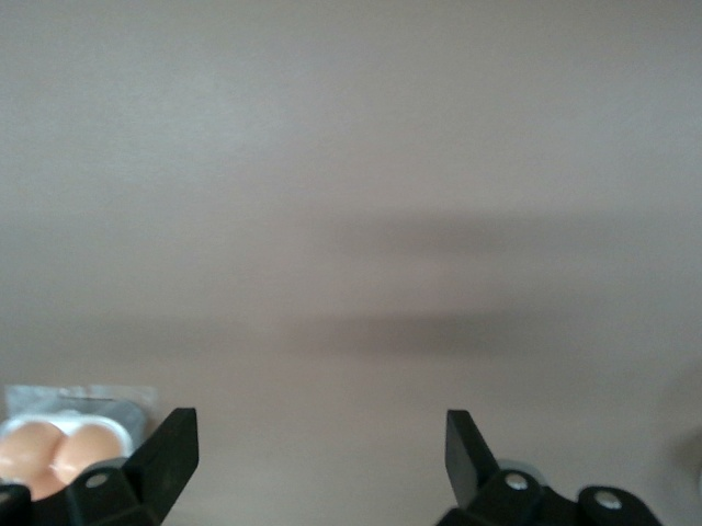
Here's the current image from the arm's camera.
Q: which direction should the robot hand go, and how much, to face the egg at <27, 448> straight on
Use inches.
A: left: 9.2; down: 3.8
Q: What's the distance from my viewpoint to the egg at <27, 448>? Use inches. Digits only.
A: 12.5
